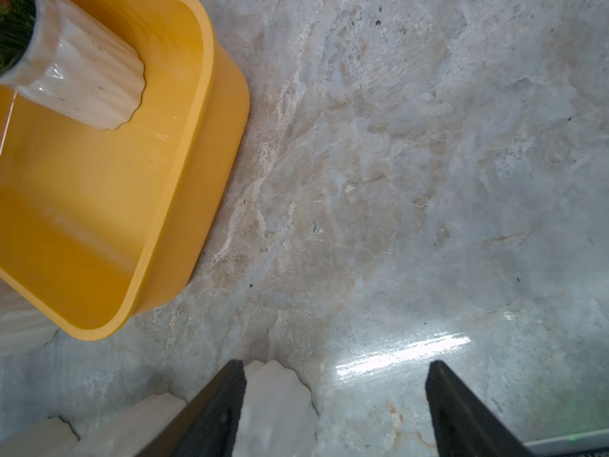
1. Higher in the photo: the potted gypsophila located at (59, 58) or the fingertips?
The potted gypsophila located at (59, 58)
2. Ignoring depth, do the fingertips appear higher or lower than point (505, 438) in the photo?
Higher
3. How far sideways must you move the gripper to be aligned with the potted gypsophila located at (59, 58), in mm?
Left 240 mm
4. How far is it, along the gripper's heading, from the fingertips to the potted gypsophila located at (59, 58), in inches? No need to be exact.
Approx. 8 in
